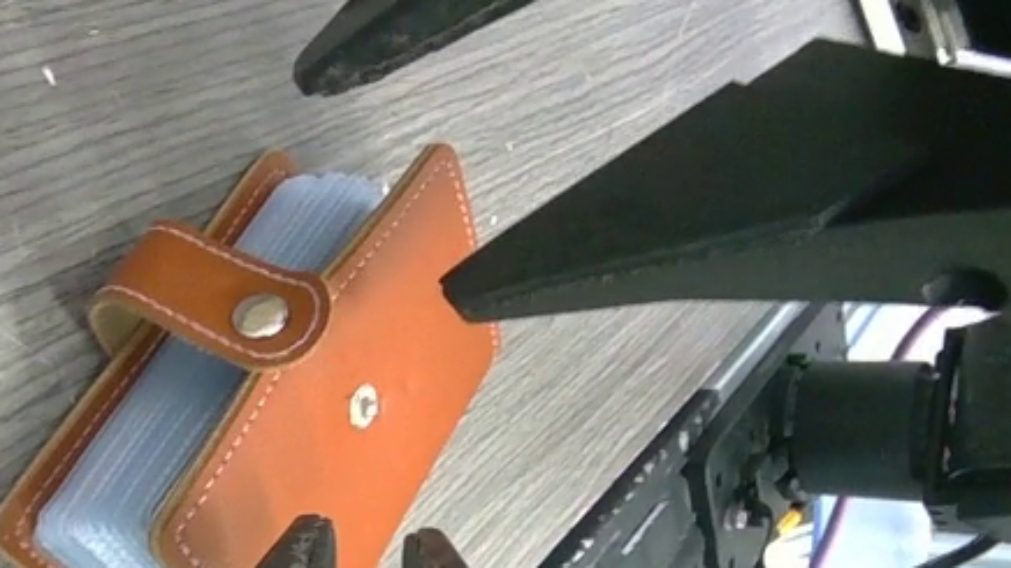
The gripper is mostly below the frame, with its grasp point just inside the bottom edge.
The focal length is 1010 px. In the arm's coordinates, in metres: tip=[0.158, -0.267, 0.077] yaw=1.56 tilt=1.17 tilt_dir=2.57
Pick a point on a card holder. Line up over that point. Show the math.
Card holder: pixel (288, 383)
Going straight down, the gripper lands at: (102, 525)
Gap right in the image ≈ 0.008 m
Gap up in the image ≈ 0.026 m
Image right, in the arm's axes = (cos(yaw), sin(yaw)) = (cos(1.56), sin(1.56)) = (0.011, 1.000)
Image up, in the arm's axes = (-sin(yaw), cos(yaw)) = (-1.000, 0.011)
Move = gap right · image right + gap up · image up = 0.008 · (0.011, 1.000) + 0.026 · (-1.000, 0.011) = (-0.026, 0.008) m
New position = tip + move = (0.158, -0.267) + (-0.026, 0.008) = (0.132, -0.259) m
Length of the move = √((-0.026)² + 0.008²) = 0.027 m
Lined up to begin with (within 0.02 m)? 0.027 ≥ 0.02, so no
